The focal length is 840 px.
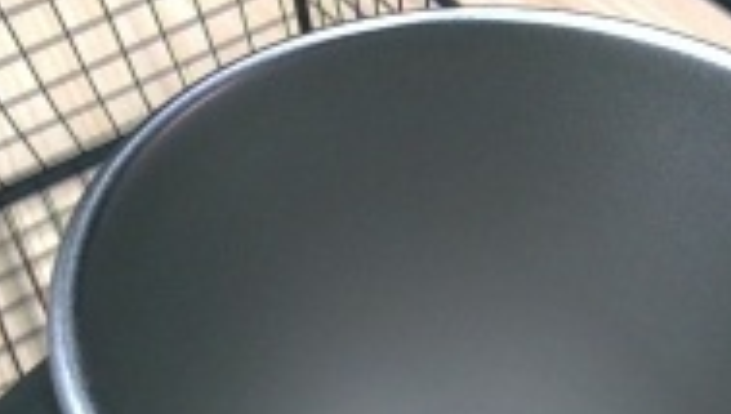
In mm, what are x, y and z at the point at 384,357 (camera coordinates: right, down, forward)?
(3, 19, 107)

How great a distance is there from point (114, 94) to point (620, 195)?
238 millimetres

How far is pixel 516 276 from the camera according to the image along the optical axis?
0.338 ft

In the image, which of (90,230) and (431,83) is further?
(431,83)

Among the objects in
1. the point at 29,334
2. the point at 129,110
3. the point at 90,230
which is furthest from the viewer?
the point at 129,110

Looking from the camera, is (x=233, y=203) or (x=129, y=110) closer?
(x=233, y=203)

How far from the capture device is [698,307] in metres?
0.092

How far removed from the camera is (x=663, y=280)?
0.095 m

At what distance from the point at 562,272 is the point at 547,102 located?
2.1 centimetres

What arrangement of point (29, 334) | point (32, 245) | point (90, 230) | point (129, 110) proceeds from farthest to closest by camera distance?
point (129, 110) > point (32, 245) > point (29, 334) > point (90, 230)

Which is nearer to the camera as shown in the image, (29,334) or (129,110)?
(29,334)

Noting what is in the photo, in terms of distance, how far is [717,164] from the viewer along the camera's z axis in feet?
0.289

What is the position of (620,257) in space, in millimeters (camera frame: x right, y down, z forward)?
(30, 6, 97)

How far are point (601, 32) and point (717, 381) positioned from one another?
0.041 m

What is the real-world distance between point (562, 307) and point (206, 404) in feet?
0.146

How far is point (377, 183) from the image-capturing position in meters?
0.097

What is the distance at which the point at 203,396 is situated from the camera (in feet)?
0.287

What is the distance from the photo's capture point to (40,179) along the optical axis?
27.8cm

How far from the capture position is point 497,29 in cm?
9.2

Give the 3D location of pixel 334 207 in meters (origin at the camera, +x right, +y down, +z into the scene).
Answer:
(-0.003, 0.000, 0.096)

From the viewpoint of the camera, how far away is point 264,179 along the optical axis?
9.0cm
